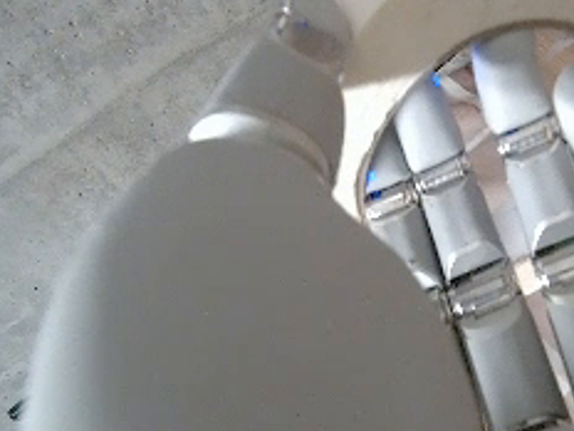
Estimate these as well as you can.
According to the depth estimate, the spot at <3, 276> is 108.2 centimeters from the camera.
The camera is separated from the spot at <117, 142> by 101.7 centimeters.
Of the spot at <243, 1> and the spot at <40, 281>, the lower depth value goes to the spot at <243, 1>.
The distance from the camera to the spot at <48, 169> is 100.9 centimeters.
